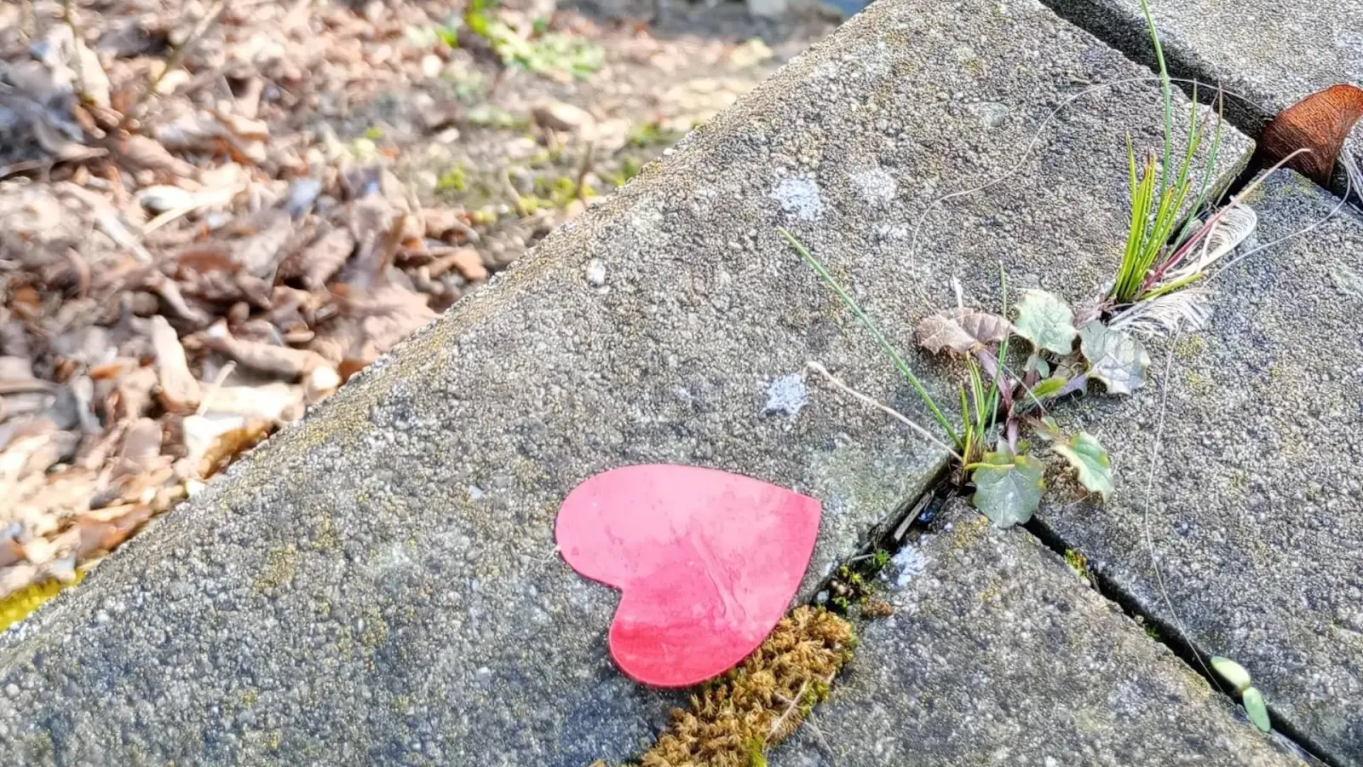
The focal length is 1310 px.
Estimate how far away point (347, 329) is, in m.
0.40
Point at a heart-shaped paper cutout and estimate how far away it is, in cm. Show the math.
Position in the image: (688, 562)
Edges: (555, 535), (797, 585)
Apparent span = sqrt((797 - 555)**2 + (585 - 535)**2) = 247 px
Real span ~ 5.6 cm
Distance from the camera = focal length * real span / apparent span = 1310 * 5.6 / 247 = 29.7 cm
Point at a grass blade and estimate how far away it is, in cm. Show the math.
Position in the image: (876, 333)
Edges: (783, 227), (963, 445)
Apparent span = sqrt((963 - 783)**2 + (445 - 227)**2) = 283 px
Real span ~ 6.6 cm
Distance from the camera = focal length * real span / apparent span = 1310 * 6.6 / 283 = 30.6 cm
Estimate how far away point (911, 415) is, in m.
0.32
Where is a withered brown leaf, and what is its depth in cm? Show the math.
Position in the image: (961, 331)
Edges: (917, 333), (1012, 326)
Apparent span = sqrt((1012 - 917)**2 + (333 - 326)**2) = 95 px
Real span ~ 2.3 cm
Distance from the camera = focal length * real span / apparent span = 1310 * 2.3 / 95 = 31.7 cm
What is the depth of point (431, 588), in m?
0.29
